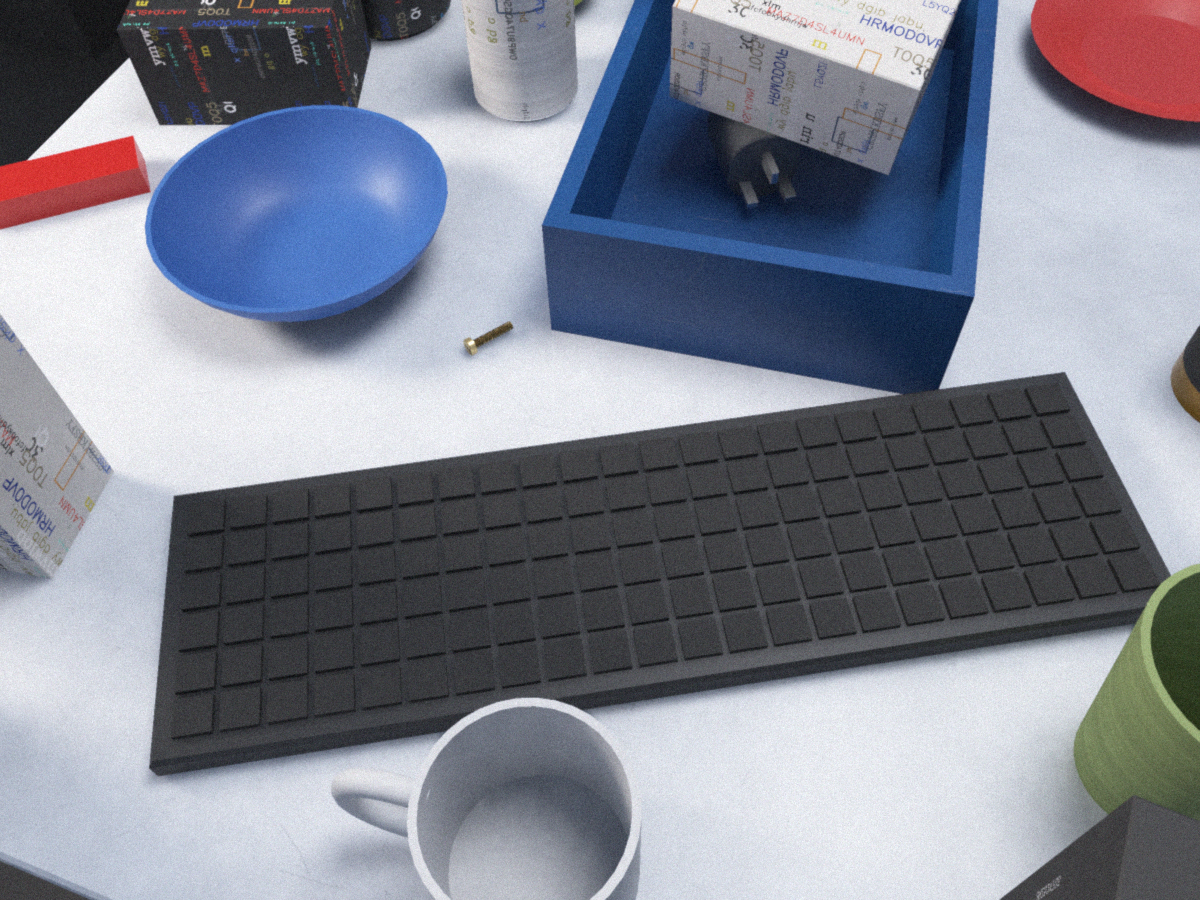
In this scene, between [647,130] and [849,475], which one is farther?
[647,130]

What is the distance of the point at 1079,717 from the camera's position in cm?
43.7

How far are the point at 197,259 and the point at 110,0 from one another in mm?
1978

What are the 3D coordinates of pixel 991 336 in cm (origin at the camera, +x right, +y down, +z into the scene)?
(20.4, -5.9, 55.4)

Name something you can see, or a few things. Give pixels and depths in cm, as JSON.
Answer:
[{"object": "bowl", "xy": [297, 212], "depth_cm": 61.4}, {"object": "mug", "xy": [513, 807], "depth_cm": 41.7}]

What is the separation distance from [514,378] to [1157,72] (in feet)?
1.512

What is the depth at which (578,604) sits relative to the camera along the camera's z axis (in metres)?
0.456

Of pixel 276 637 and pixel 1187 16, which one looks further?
pixel 1187 16

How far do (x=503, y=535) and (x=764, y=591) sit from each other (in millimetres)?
117

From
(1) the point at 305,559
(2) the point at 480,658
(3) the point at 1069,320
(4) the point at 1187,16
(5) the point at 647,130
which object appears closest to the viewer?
(2) the point at 480,658

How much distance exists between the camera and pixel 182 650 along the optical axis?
44.6 centimetres

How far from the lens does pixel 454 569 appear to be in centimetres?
46.3

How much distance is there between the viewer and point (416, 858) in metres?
0.336

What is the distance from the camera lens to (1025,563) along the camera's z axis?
1.505 feet

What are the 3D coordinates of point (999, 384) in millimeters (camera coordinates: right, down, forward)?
(195, -32, 518)

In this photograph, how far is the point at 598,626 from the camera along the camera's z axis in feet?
1.464

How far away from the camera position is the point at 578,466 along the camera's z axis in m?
0.493

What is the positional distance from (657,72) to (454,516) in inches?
13.26
